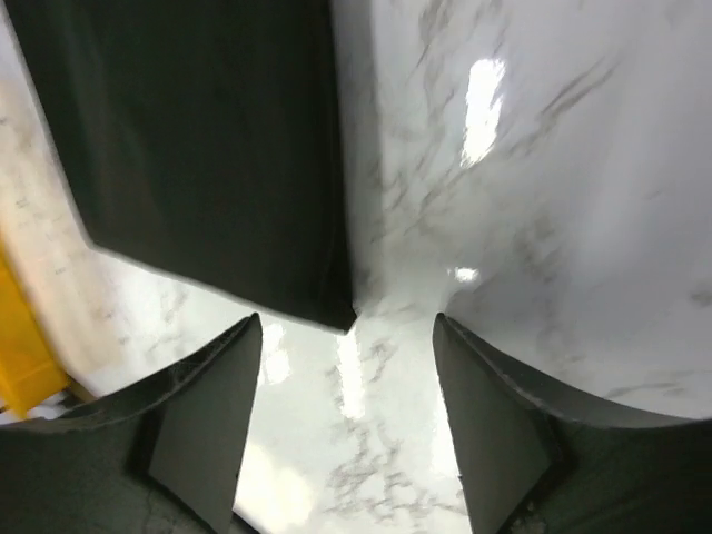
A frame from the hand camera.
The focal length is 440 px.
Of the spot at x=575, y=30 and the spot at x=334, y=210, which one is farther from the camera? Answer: spot at x=334, y=210
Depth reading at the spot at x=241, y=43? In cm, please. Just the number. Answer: 13.7
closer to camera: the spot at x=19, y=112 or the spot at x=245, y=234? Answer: spot at x=245, y=234
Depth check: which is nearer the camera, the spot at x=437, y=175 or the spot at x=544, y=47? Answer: spot at x=544, y=47
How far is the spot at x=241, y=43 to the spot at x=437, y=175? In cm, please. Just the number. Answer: 7.5
